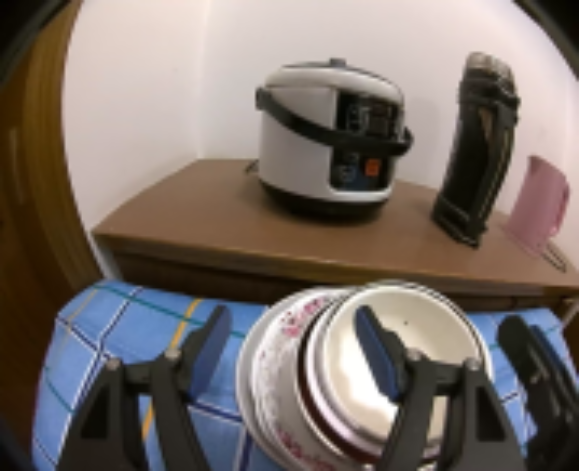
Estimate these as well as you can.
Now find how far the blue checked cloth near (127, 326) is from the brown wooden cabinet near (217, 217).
17.5 cm or so.
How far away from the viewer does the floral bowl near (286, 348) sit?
The floral bowl near (286, 348) sits about 15.9 cm away.
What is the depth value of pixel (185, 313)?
Roughly 20.1 cm from the viewpoint.
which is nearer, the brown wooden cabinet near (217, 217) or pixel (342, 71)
Pixel (342, 71) is in front.
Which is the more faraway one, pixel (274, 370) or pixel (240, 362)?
Pixel (240, 362), by depth.
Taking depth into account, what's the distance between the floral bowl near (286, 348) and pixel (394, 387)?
Around 10.9 cm, point to point.
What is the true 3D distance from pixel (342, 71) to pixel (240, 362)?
I'd say 29.6 cm.
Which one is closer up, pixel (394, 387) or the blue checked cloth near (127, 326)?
Pixel (394, 387) is closest.
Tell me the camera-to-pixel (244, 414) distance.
12.6 cm or so.
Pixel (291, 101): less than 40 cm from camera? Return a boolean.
True
